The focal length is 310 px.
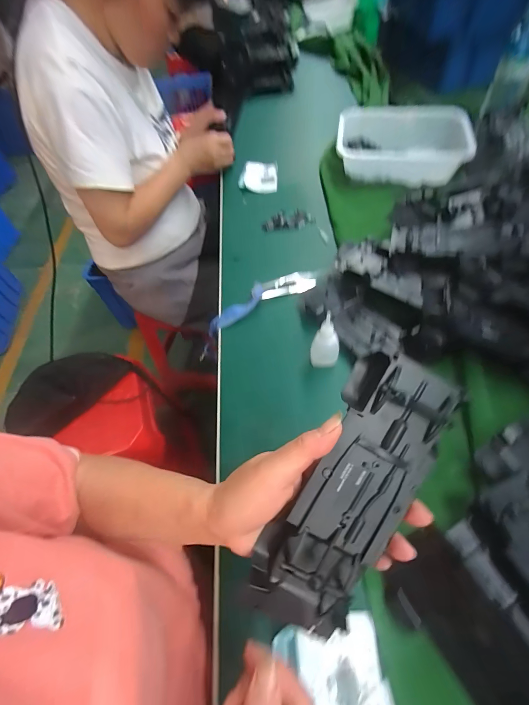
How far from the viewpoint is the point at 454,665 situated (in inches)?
8.39

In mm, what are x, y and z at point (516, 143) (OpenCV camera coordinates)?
(488, -393, 633)

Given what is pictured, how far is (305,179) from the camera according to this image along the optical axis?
4.196 ft

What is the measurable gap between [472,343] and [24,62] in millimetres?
734

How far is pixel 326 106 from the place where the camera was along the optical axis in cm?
106.1

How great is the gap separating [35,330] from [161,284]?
1.099 m

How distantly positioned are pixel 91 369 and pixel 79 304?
0.994m

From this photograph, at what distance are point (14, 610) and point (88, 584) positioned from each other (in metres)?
0.043

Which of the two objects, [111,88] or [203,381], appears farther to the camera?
[203,381]

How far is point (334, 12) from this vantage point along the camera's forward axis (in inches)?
55.98

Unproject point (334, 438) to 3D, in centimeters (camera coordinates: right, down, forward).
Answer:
(4.4, 5.6, 18.9)

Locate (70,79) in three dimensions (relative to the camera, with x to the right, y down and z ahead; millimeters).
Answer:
(-287, -400, 539)

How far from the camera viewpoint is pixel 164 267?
2.626ft

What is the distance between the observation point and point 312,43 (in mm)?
1241

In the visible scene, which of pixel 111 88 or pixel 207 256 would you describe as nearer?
pixel 111 88

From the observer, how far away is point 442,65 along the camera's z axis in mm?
878

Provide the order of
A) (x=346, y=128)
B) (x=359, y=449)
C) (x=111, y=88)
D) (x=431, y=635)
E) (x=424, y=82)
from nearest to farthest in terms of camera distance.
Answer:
(x=359, y=449) < (x=431, y=635) < (x=111, y=88) < (x=346, y=128) < (x=424, y=82)

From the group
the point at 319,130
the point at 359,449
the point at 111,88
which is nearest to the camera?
the point at 359,449

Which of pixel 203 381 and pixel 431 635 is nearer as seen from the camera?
pixel 431 635

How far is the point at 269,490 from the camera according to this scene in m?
0.189

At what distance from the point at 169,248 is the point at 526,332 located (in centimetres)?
72.0

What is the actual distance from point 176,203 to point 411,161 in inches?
20.23

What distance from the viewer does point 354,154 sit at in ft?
2.097
